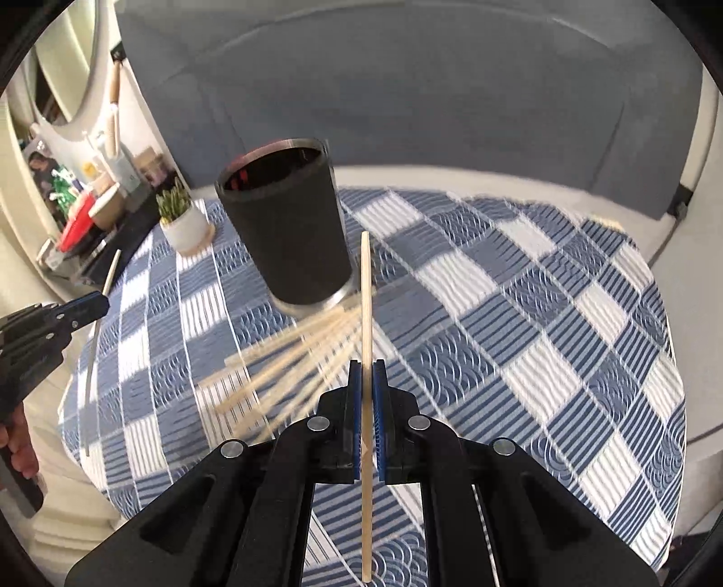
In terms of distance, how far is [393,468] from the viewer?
67 mm

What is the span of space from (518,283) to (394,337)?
6.69 inches

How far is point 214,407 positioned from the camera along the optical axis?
10.28 inches

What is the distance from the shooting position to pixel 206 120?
1.395ft

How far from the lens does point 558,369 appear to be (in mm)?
235

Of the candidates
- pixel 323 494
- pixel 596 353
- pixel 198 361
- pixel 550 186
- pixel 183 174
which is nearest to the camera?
pixel 323 494

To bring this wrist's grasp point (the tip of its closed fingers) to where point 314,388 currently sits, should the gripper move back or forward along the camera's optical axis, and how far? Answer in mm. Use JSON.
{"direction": "forward", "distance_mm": 136}

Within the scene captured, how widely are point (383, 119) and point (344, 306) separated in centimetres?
32.7

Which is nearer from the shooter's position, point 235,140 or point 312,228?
point 312,228

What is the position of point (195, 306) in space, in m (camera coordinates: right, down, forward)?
(-0.236, 0.008, 0.350)

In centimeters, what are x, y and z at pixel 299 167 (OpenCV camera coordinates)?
(-6.1, -13.5, 25.5)

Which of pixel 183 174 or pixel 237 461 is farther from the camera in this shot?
pixel 183 174

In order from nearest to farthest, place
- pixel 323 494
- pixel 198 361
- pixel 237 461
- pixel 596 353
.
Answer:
pixel 237 461 → pixel 323 494 → pixel 596 353 → pixel 198 361

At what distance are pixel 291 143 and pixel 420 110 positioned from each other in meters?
0.26

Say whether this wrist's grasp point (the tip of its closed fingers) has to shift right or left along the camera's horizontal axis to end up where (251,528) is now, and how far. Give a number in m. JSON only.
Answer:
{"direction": "left", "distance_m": 0.024}

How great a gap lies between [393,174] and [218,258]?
1.125 ft

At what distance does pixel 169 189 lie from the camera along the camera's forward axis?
0.54 m

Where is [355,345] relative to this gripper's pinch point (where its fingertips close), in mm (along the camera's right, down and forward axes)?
(-6, 10, 158)

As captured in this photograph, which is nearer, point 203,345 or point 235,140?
point 203,345

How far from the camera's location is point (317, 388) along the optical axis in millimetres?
264

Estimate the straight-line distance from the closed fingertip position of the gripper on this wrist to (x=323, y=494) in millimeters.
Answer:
159

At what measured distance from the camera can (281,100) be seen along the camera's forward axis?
0.39m

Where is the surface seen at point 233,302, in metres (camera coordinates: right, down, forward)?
(-0.168, 0.002, 0.344)

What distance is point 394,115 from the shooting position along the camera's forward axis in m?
0.39

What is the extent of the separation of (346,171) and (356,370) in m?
0.48

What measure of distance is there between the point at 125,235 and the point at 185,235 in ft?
0.81

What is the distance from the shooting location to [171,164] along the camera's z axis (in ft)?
1.72
